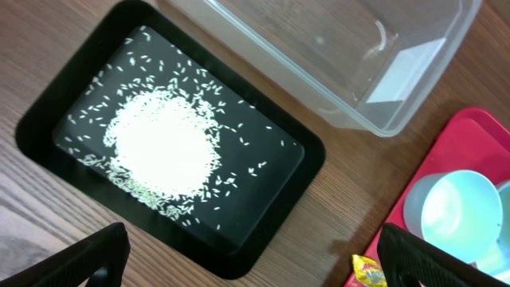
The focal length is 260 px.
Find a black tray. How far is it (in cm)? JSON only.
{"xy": [225, 249], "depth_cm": 31.3}
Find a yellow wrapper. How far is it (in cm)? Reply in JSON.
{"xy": [369, 273], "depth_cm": 33.9}
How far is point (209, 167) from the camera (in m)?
0.305
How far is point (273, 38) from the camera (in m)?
0.318
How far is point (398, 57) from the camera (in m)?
0.321
